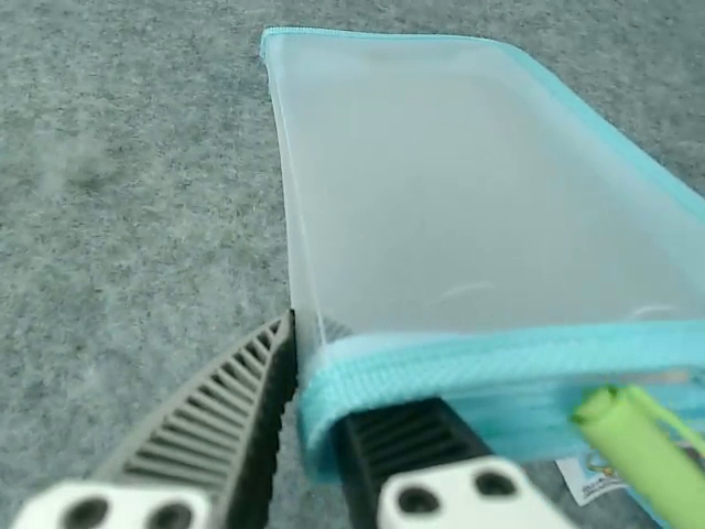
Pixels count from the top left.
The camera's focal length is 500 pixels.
Prompt: camera distance: the point at x=387, y=370 less than the point at x=578, y=50?
(a) Yes
(b) No
Response: a

Prompt: What is the direct line distance between the point at x=462, y=378 and the point at x=387, y=370?
Response: 0.6 inches

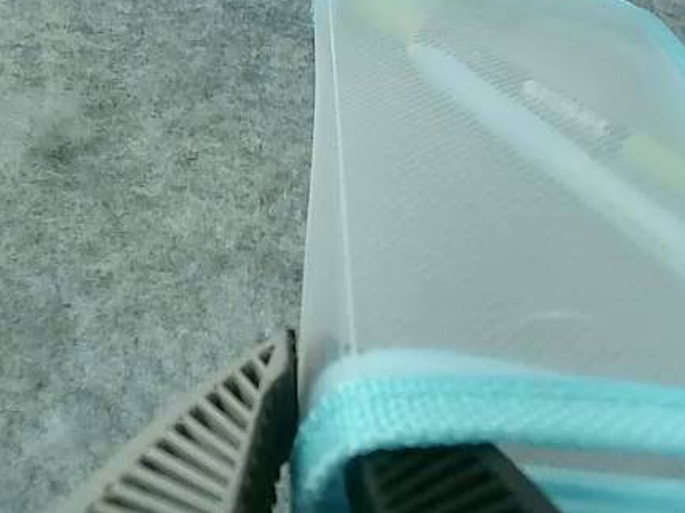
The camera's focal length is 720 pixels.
Prompt: camera distance: the point at x=230, y=320 less than the point at x=412, y=5?
(a) No
(b) Yes
Response: b

Prompt: What is the direct line distance between the point at x=150, y=363 and the point at x=415, y=195?
(a) 0.6 inches
(b) 3.3 inches
(c) 1.9 inches
(d) 1.0 inches
Response: b

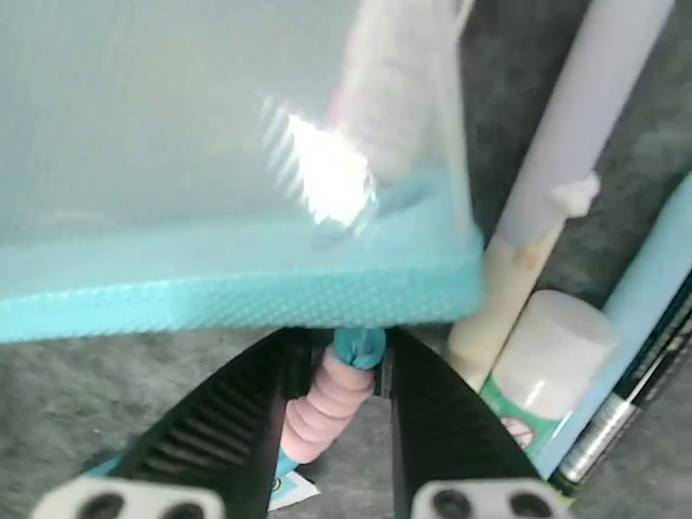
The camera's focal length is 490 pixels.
Prompt: What is the direct line distance between the point at x=595, y=221 and the point at x=53, y=486?
(a) 12.2 inches
(b) 39.9 inches
(c) 6.7 inches
(d) 22.0 inches
Response: c

